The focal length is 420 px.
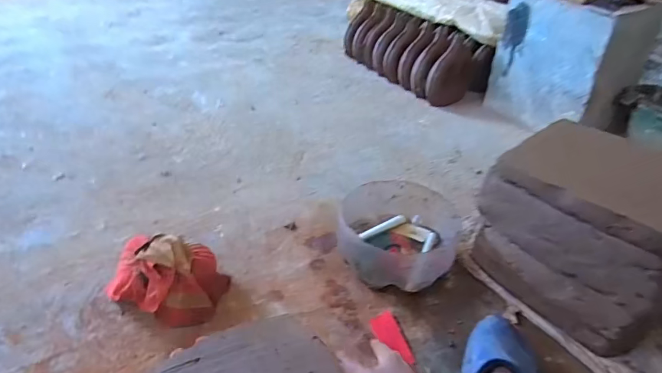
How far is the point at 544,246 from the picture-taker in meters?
0.71

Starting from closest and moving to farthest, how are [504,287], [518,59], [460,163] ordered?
[504,287] → [460,163] → [518,59]

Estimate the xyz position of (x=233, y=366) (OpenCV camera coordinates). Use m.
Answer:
(-0.143, 0.265, 0.622)

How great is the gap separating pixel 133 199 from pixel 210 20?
1635 mm

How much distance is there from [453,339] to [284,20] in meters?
2.08

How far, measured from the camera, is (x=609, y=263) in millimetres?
628

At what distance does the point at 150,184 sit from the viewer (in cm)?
107.7

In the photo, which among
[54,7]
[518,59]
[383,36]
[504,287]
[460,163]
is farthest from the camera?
[54,7]

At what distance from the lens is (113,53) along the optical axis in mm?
1833

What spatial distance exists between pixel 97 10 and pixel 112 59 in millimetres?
711

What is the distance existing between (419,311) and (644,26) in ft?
3.86

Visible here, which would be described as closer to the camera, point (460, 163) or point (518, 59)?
point (460, 163)

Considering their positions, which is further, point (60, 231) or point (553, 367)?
point (60, 231)

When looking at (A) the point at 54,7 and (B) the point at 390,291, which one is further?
(A) the point at 54,7

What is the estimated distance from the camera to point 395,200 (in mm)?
959

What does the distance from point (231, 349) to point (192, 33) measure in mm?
1876

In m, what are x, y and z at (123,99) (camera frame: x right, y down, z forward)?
(-0.711, -0.298, 1.448)

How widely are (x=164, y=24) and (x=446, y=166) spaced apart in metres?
1.77

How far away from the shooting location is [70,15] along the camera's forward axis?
2.13 metres

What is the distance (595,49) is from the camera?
122.1 centimetres

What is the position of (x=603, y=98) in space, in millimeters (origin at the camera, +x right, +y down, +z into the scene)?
(887, -287, 1380)

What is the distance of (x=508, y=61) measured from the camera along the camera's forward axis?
4.806 feet

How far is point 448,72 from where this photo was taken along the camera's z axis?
1.50 meters
